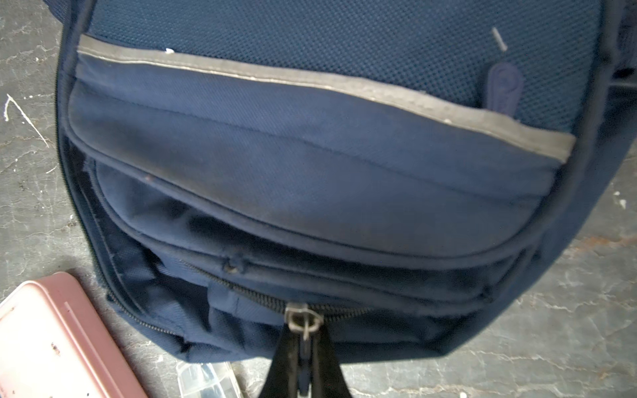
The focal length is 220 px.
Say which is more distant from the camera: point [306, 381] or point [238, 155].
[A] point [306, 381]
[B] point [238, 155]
[B] point [238, 155]
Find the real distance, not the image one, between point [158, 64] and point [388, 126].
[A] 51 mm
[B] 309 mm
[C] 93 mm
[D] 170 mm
[C] 93 mm
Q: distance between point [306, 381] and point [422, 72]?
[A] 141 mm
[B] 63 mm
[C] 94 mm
[C] 94 mm
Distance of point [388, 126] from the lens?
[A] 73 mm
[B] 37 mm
[A] 73 mm
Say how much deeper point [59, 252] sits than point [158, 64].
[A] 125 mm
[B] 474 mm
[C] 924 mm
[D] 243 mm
[A] 125 mm
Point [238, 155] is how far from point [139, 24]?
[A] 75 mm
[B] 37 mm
[A] 75 mm
